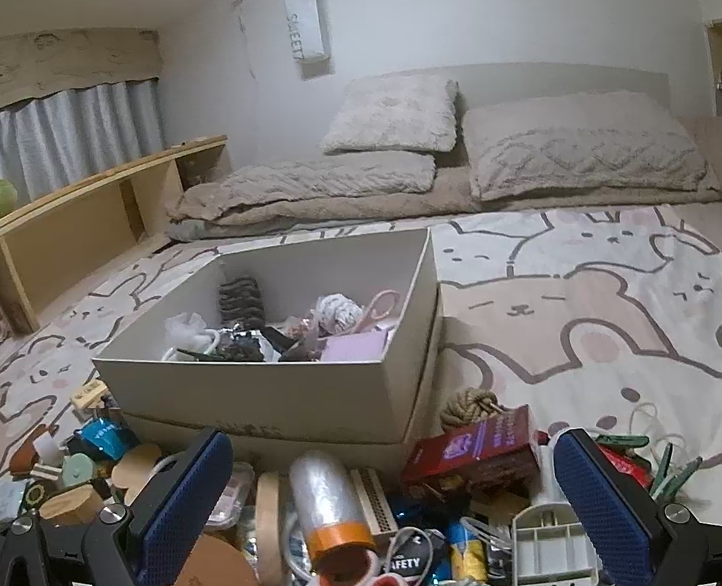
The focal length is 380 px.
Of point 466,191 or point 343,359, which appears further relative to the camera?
point 466,191

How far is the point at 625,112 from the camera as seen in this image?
804mm

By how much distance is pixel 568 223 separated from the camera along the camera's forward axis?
27.08 inches

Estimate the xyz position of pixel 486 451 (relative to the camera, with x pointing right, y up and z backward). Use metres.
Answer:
(0.074, -0.095, -0.206)

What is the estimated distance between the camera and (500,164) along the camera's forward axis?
86.2cm

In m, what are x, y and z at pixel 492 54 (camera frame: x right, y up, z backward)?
(0.420, 0.825, -1.060)

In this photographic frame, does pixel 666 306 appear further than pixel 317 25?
No

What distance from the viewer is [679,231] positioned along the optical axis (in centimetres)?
53.8

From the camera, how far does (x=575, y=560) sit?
5.76 inches

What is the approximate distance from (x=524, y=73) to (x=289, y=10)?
2.720ft

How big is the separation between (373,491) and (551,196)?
32.51 inches

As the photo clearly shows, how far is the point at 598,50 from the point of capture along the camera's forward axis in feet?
3.063

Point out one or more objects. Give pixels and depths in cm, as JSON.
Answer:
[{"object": "white shoe box", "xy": [268, 385], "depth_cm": 24.7}, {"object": "silver bottle", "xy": [323, 484], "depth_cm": 22.1}, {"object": "wooden shelf", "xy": [82, 230], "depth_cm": 103.7}, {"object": "dark red box", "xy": [478, 447], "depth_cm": 21.8}]

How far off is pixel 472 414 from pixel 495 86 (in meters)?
1.215

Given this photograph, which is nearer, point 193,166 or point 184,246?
point 184,246

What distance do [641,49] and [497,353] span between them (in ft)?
4.414

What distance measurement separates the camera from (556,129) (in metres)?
0.837

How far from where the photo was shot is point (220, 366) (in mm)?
252
